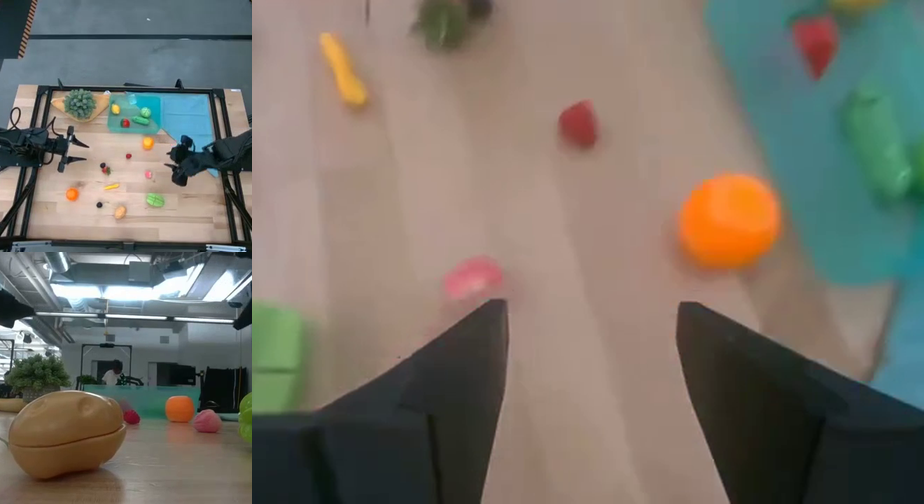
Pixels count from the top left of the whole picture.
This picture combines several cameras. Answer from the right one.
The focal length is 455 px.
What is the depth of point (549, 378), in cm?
24.4
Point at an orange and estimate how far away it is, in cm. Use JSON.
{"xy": [730, 218], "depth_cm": 23.9}
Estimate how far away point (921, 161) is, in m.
0.287
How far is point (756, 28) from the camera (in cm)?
34.6
